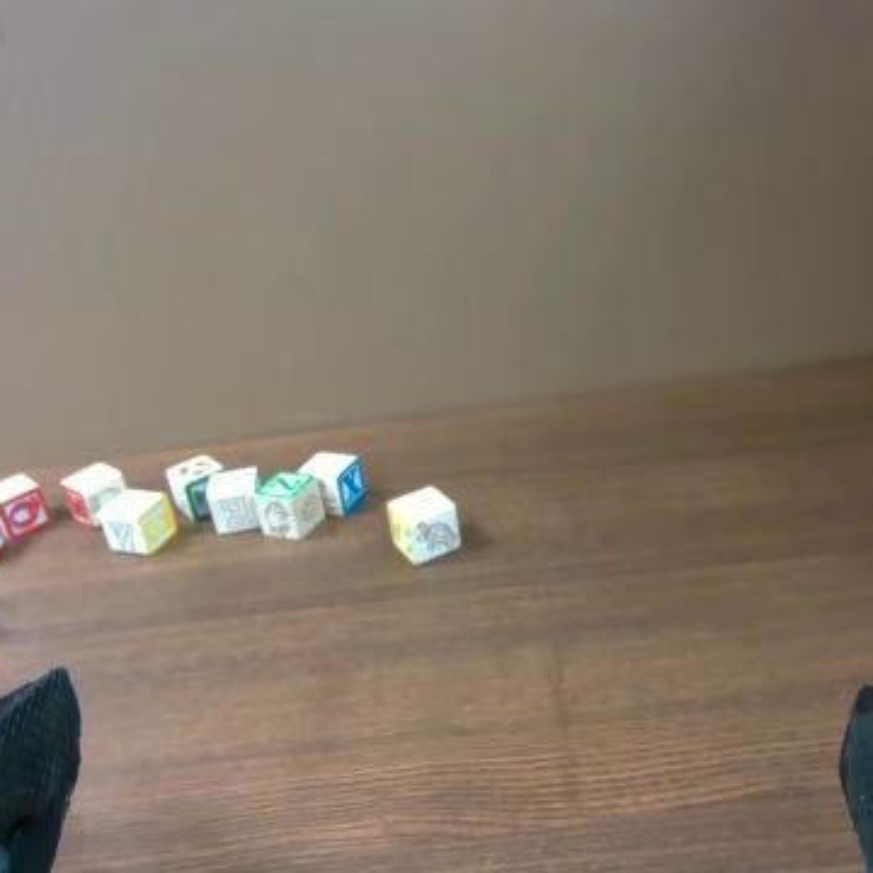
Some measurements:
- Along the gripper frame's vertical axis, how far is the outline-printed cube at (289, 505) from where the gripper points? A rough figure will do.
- down 17cm
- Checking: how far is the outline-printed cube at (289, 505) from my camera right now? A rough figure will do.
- approximately 48cm
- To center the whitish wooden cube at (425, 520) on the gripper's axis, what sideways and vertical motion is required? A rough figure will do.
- left 2cm / down 16cm
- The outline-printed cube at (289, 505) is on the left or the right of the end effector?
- left
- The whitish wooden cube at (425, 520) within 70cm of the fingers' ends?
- yes
